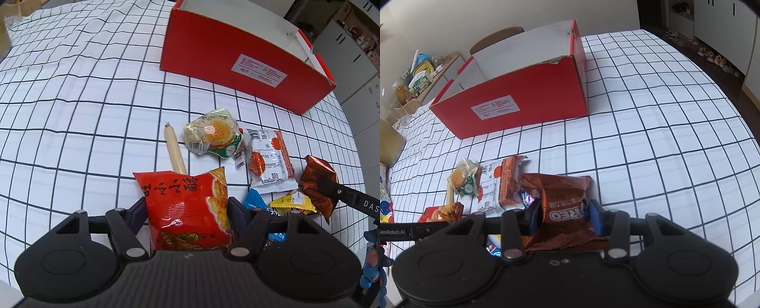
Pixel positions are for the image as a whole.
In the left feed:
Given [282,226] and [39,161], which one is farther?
[39,161]

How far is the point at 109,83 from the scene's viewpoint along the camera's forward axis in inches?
8.54

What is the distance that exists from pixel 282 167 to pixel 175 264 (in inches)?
7.40

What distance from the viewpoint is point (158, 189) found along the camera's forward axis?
0.132 meters

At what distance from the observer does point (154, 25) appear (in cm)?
29.5

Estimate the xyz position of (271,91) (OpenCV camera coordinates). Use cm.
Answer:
(13.7, -10.9, 25.4)

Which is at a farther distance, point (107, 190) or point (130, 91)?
point (130, 91)

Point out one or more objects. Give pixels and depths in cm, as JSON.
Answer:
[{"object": "red cracker bag", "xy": [185, 206], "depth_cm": 12.6}]

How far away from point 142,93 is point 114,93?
3.7 centimetres

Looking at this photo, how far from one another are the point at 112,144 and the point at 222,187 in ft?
0.427

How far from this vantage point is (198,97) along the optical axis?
242 millimetres

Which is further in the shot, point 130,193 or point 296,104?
point 296,104

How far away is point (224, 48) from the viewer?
0.192 metres

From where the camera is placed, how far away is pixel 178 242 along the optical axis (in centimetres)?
12.1

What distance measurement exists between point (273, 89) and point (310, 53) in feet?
0.500

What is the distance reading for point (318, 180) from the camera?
7.66 inches

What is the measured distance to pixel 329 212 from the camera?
17.7cm

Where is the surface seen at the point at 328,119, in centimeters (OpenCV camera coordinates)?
(34.9, -9.5, 33.1)
